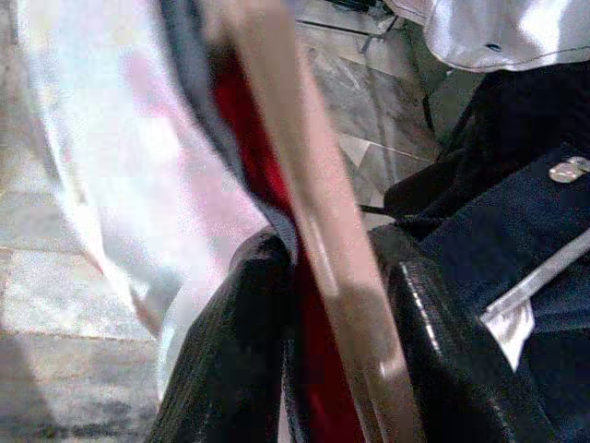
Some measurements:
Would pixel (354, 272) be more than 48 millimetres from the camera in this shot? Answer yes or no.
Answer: yes
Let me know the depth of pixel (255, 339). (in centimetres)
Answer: 6 centimetres
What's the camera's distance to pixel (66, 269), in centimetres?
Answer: 72 centimetres
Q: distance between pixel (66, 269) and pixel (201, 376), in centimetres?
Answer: 79 centimetres
